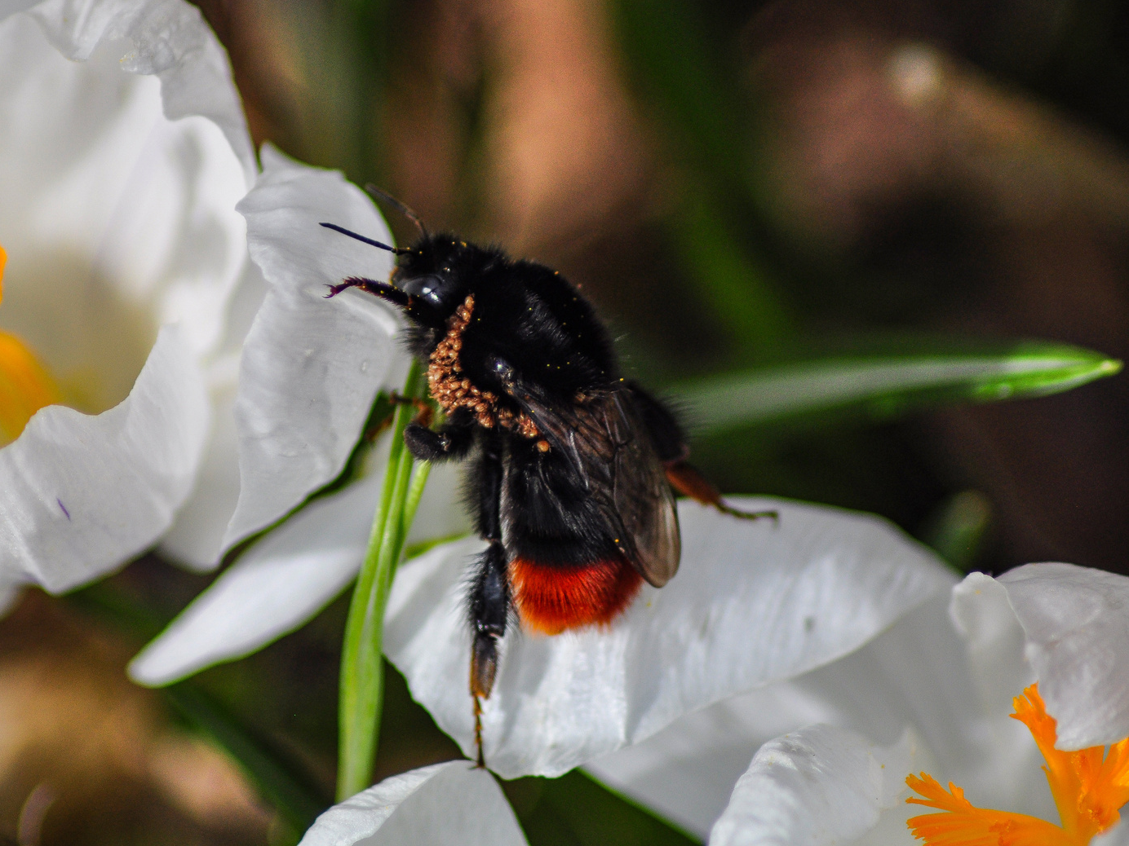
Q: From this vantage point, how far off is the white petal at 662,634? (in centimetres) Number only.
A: 8.2
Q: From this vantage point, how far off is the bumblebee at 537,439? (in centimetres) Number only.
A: 8.1
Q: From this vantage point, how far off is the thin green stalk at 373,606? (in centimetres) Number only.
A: 7.7
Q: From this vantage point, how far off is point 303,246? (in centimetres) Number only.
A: 7.8
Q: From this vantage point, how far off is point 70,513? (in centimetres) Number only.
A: 8.0
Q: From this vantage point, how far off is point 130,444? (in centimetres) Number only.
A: 8.0
